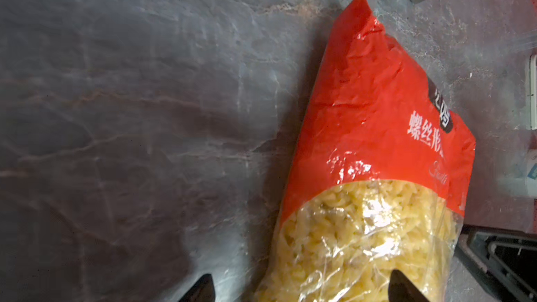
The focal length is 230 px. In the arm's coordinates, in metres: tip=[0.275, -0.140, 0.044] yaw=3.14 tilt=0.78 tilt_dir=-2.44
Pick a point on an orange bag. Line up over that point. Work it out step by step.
Orange bag: pixel (374, 204)
Going straight down, the gripper lands at: (279, 271)
Gap right in the image ≈ 0.044 m
Gap up in the image ≈ 0.026 m
Image right, in the arm's axes = (cos(yaw), sin(yaw)) = (cos(3.14), sin(3.14)) = (-1.000, 0.002)
Image up, in the arm's axes = (-sin(yaw), cos(yaw)) = (-0.002, -1.000)
Move = gap right × image right + gap up × image up = 0.044 × (-1.000, 0.002) + 0.026 × (-0.002, -1.000) = (-0.044, -0.026) m
Target = tip + move = (0.275, -0.140) + (-0.044, -0.026) = (0.231, -0.166) m
Length of the move = √((-0.044)² + (-0.026)²) = 0.051 m
Lined up already (within 0.02 m)? 0.051 ≥ 0.02, so no
